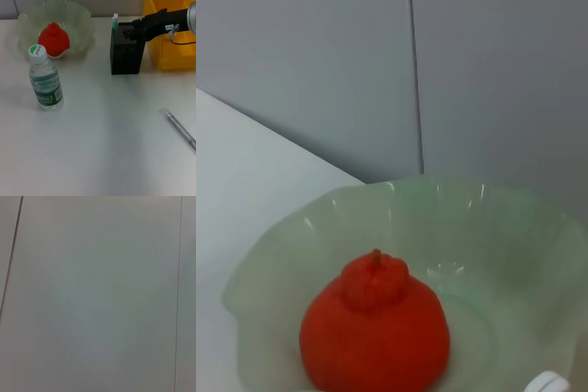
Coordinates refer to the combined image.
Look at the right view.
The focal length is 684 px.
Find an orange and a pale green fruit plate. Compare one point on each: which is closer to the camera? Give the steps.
Orange: pixel (375, 338), depth: about 35.2 cm
Pale green fruit plate: pixel (527, 247), depth: about 43.5 cm
Depths: 35.2 < 43.5
Closer to the camera: orange
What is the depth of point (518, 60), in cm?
42.1
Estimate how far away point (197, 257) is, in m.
0.514
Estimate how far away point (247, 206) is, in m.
0.570
